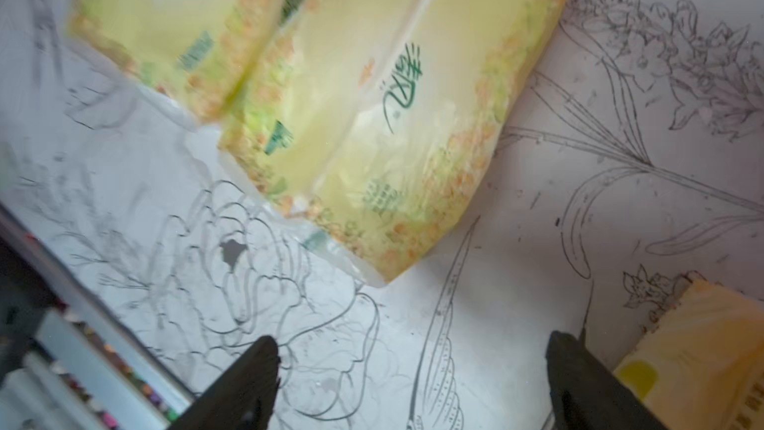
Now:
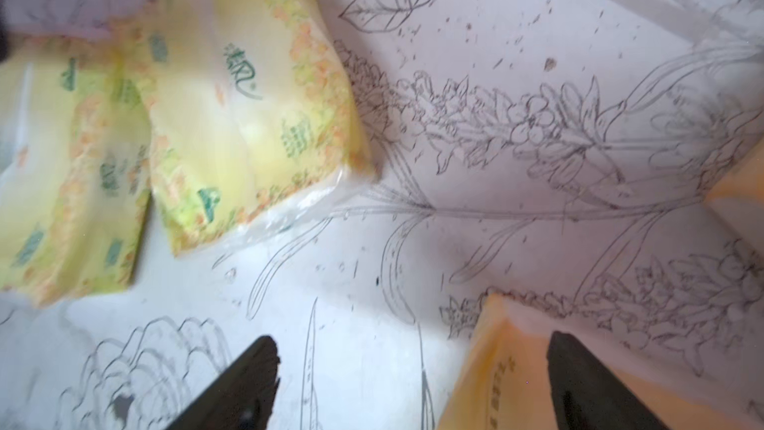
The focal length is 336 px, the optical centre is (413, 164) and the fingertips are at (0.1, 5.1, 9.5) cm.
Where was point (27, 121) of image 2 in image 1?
out of view
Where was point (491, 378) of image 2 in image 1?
[753, 376]
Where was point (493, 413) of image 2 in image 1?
[746, 411]
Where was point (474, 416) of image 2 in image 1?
[709, 405]
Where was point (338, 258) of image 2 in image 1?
[517, 183]
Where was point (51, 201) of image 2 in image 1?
[226, 8]
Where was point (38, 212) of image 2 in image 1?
[208, 16]
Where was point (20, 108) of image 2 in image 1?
out of view
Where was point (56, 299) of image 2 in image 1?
[212, 121]
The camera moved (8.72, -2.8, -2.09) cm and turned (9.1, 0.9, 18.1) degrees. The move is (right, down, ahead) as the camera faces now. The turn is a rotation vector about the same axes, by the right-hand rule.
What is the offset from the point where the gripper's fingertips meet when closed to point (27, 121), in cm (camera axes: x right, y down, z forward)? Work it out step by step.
Match in image 1: out of view, so can't triangulate
Depth by eye ≈ 17.4 cm
Right of the camera ≈ -20.1 cm
Down from the camera ≈ -2.0 cm
From the fingertips = (right, down, depth) − fingertips = (-20.1, -2.0, 17.4) − (0.1, 5.1, 9.5) = (-20.2, -7.1, 7.9) cm
Between the fingers? no
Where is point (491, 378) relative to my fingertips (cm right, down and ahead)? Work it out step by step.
Match in image 1: (753, 376)
Lens distortion: small
With the camera's turn undone = (753, 376) rotated by (-9.1, -0.9, -18.1) degrees = (834, 322)
Disparity in x = 834 − 491 = 343 px
Pixels from centre = 834 − 413 = 421 px
Depth = (focal length × move right − pixels from centre × move ahead) / disparity = (336 × 8.72 − 421 × (-2.09)) / 343 = (2929.92 − (-879.89)) / 343 = 3809.81 / 343 = 11.1 cm
Right of the camera ≈ 2.6 cm
Down from the camera ≈ 6.6 cm
From the fingertips = (right, down, depth) − fingertips = (2.6, 6.6, 11.1) − (0.1, 5.1, 9.5) = (2.5, 1.5, 1.6) cm
Between the fingers? no
